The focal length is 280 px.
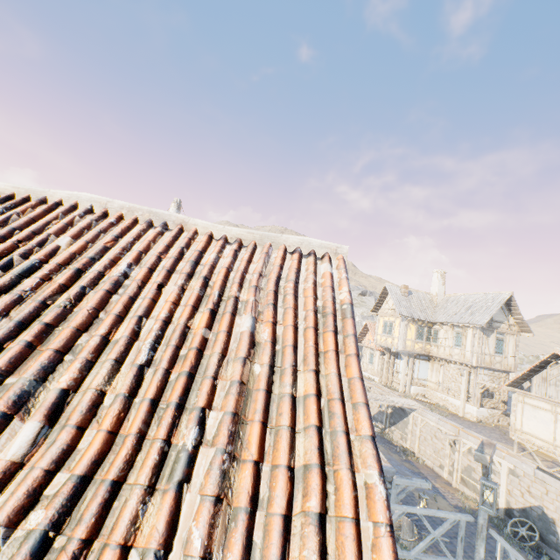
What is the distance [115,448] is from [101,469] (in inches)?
4.3

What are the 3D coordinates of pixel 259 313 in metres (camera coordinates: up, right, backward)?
(-0.31, -0.19, -2.58)

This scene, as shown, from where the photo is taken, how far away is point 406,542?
37.4 feet

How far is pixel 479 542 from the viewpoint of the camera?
6465 millimetres

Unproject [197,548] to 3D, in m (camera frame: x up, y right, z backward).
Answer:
(-1.22, -0.38, -1.27)

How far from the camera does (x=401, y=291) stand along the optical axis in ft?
89.3

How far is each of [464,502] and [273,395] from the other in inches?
810

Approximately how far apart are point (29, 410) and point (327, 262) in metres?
2.85

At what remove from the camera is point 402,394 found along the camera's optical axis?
24953 mm

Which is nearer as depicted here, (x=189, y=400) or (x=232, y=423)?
(x=232, y=423)

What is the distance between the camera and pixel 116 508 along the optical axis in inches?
54.1

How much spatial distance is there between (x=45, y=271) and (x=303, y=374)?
2398 mm

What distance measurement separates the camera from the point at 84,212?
131 inches

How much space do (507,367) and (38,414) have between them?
28.4 metres

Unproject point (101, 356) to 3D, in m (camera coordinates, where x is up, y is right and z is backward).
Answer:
(-0.55, -1.28, -2.00)

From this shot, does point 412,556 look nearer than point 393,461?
Yes

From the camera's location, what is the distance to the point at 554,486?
12719mm

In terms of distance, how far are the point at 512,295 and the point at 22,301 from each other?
27.8 metres

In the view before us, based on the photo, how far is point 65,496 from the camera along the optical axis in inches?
52.6

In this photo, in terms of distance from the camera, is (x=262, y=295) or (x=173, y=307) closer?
(x=173, y=307)

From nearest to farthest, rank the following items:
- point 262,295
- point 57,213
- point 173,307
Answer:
1. point 173,307
2. point 262,295
3. point 57,213

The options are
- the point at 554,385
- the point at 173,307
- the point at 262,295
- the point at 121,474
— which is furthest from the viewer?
the point at 554,385

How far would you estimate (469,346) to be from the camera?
2183 centimetres
